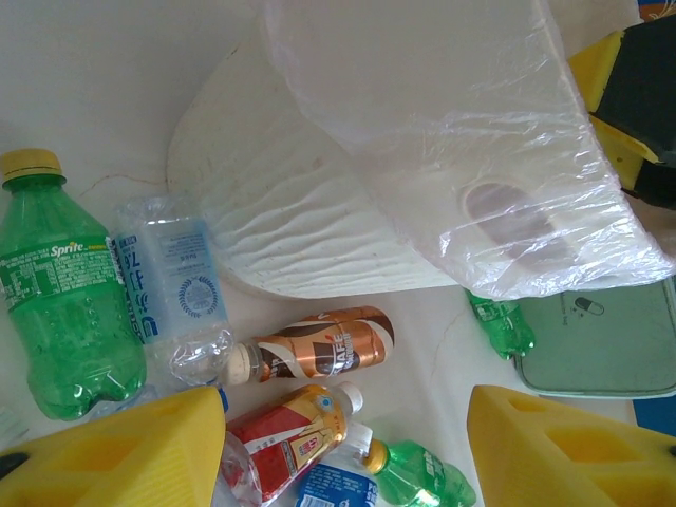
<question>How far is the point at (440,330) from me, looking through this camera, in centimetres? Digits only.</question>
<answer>56.3</answer>
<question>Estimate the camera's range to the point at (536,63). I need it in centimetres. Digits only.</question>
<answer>12.7</answer>
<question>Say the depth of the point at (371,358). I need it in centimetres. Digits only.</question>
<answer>38.3</answer>
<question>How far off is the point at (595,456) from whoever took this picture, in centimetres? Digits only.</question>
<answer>7.0</answer>
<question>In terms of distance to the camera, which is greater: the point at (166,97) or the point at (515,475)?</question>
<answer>point at (166,97)</answer>
